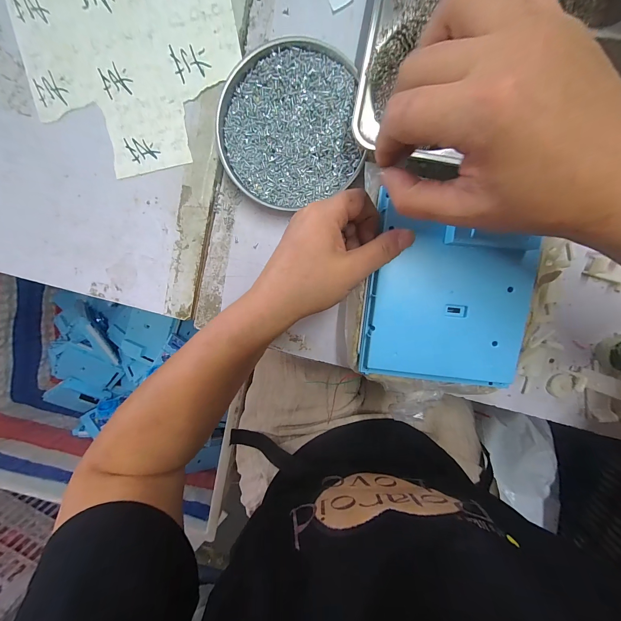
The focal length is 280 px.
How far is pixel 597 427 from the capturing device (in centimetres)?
29.3

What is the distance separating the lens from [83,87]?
0.274 meters

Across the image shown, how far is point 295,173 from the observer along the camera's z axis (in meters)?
0.268

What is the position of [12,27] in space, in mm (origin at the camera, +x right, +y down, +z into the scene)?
(-286, -272, 271)

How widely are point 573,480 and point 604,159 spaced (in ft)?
3.508

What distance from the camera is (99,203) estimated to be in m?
0.288

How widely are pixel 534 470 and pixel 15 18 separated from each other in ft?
3.405

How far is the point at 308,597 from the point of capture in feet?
0.517

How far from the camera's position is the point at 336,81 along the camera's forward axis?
0.808 feet

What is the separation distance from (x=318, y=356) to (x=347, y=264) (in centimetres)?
13.3

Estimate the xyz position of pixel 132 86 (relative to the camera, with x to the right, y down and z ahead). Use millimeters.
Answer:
(-169, -213, 269)

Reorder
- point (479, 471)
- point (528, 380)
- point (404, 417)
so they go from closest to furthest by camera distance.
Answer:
point (404, 417), point (528, 380), point (479, 471)

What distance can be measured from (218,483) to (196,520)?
0.368 ft

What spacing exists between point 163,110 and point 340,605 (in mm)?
398

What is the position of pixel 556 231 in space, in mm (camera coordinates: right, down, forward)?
(116, -38, 134)

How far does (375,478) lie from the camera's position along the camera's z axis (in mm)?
248

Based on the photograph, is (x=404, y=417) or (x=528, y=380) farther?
(x=528, y=380)

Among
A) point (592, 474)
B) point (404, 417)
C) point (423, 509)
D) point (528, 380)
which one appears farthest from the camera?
point (592, 474)

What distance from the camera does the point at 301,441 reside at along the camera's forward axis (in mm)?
381

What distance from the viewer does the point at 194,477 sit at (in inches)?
31.54

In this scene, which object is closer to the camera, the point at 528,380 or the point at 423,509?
the point at 423,509

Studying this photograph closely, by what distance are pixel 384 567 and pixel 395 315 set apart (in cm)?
16.1

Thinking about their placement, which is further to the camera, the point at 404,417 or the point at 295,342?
the point at 295,342
